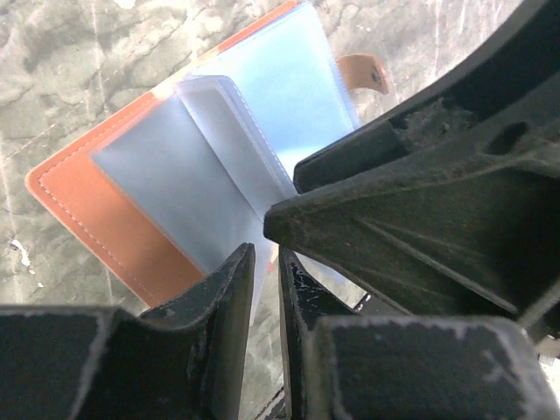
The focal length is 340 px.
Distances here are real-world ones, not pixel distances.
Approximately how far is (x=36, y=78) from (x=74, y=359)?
0.420 ft

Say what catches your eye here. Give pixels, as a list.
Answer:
- card holder [96, 220]

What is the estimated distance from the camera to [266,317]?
20.3 centimetres

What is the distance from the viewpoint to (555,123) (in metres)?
0.061

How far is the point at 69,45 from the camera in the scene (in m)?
0.126

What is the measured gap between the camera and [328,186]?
4.20 inches

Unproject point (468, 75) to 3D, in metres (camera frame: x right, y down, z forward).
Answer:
(0.058, -0.042, 0.103)

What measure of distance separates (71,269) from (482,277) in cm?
14.4

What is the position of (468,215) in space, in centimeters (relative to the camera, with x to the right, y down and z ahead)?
(4.9, 0.1, 8.7)

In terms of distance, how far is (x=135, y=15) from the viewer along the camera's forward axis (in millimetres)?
139

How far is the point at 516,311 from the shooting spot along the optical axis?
8.7 cm

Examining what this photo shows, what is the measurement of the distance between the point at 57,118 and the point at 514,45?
0.152 meters

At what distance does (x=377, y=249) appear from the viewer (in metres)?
0.105

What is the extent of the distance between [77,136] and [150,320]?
96 mm

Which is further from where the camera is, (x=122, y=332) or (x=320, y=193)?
(x=320, y=193)

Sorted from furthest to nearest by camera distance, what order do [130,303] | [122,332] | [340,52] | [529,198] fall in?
[340,52]
[130,303]
[529,198]
[122,332]

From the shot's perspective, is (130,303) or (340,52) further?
(340,52)

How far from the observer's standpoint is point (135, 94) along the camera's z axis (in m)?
0.143
